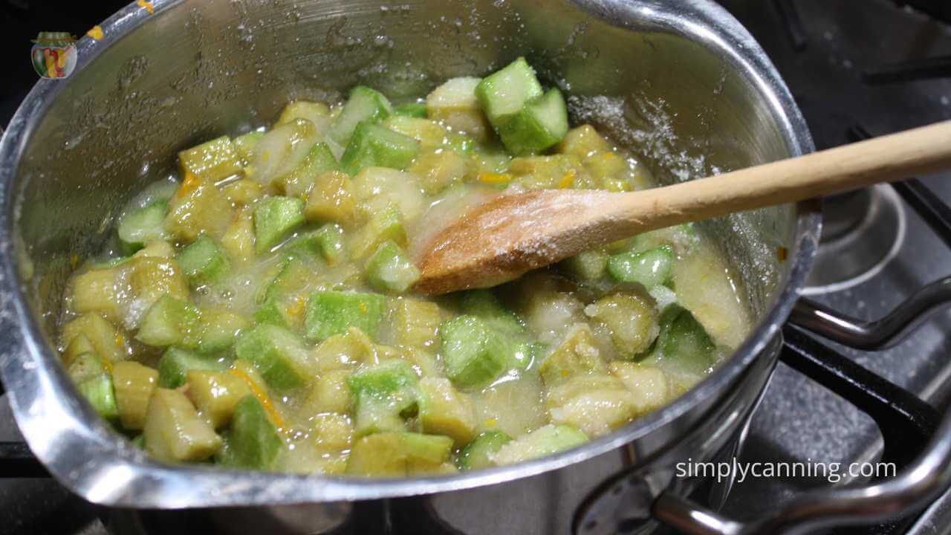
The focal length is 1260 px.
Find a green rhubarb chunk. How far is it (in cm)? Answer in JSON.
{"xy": [398, 454], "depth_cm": 32.6}
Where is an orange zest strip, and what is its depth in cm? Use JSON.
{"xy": [260, 396], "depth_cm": 34.8}
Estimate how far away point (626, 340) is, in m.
0.366
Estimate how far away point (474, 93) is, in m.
0.426
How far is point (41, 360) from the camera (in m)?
0.300
